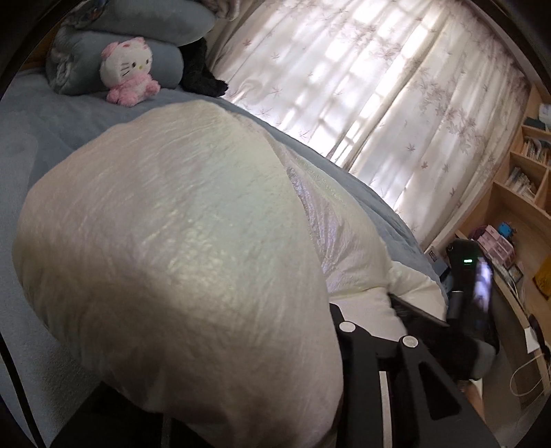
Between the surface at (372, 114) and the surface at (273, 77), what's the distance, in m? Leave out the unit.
0.603
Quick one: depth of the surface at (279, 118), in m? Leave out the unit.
1.104
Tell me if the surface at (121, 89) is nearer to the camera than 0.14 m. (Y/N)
N.
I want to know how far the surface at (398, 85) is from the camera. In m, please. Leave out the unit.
0.842
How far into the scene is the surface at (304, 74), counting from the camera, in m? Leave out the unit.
0.956
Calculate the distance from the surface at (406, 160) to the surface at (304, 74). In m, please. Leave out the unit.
0.782
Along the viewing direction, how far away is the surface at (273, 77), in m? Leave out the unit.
0.980
